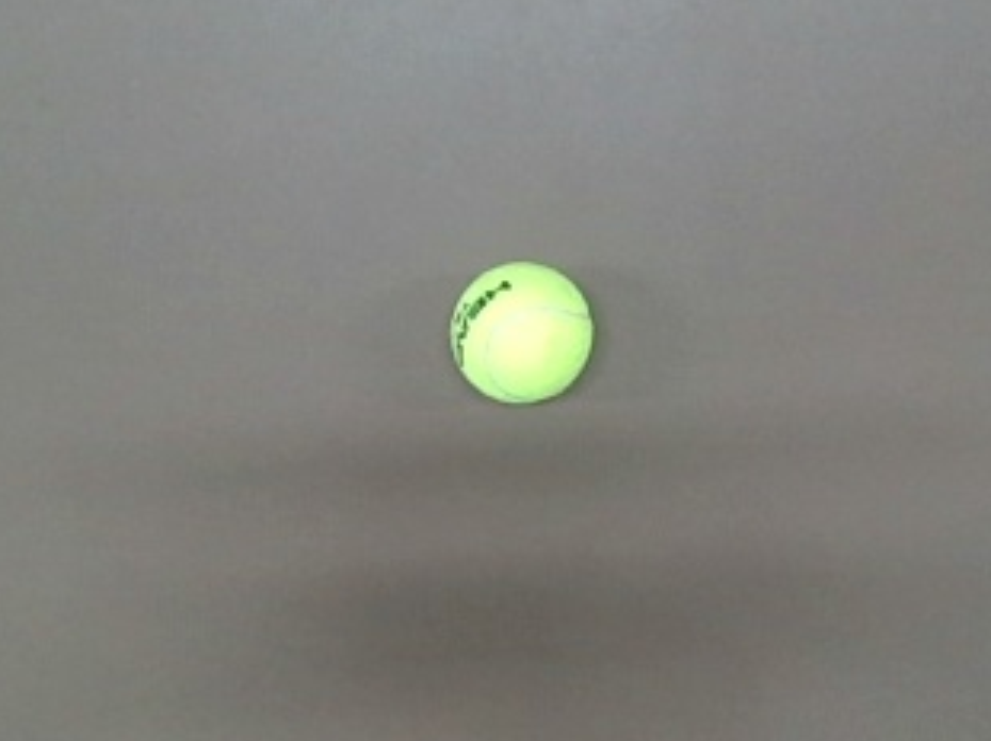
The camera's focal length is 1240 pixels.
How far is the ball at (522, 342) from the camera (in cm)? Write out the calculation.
True size ~ 6.4 cm
Endpoints: (522, 263), (522, 404)
Size in pixels = 404 - 263 = 141 px
Depth = focal length * true size / size in pixels = 1240 * 6.4 / 141 = 56.3 cm
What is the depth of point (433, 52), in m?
0.578
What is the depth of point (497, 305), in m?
0.558
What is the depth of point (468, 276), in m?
0.598
